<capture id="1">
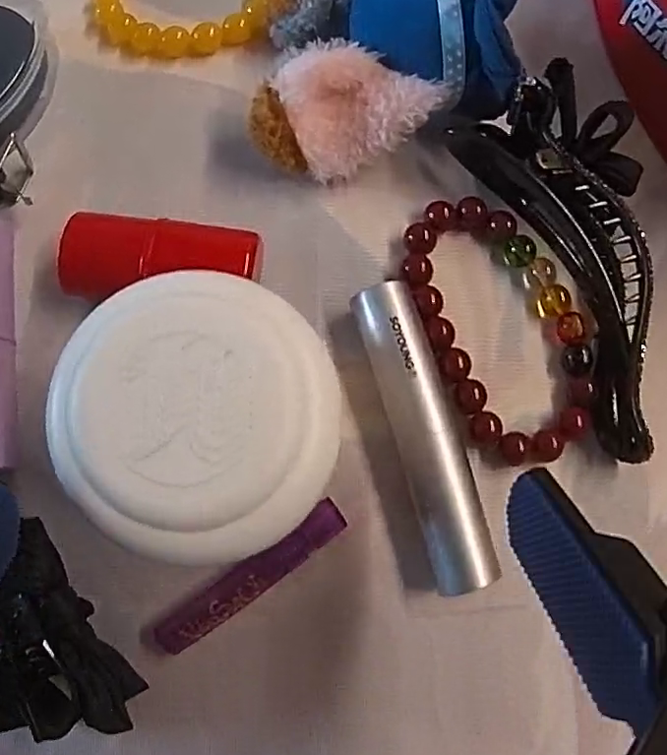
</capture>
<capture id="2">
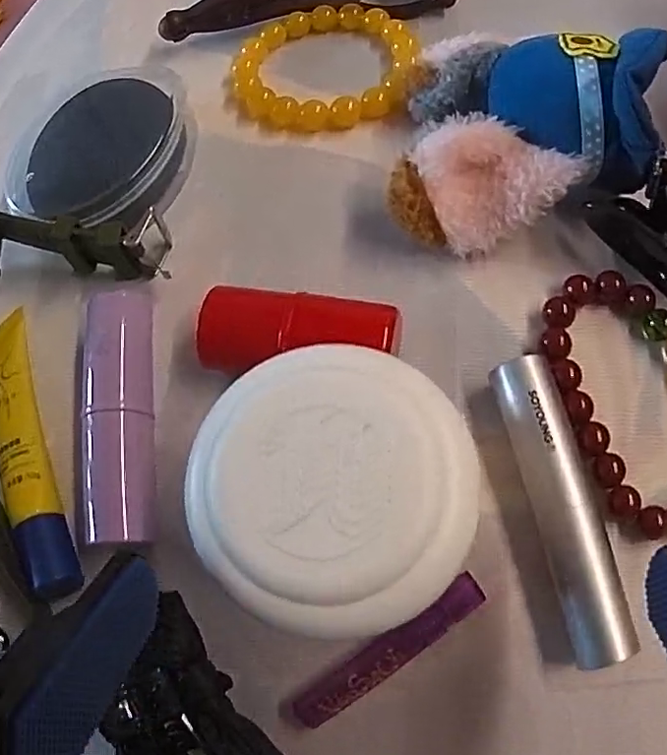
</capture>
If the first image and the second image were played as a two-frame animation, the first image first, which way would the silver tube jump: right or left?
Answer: right
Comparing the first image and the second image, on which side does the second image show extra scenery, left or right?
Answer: left
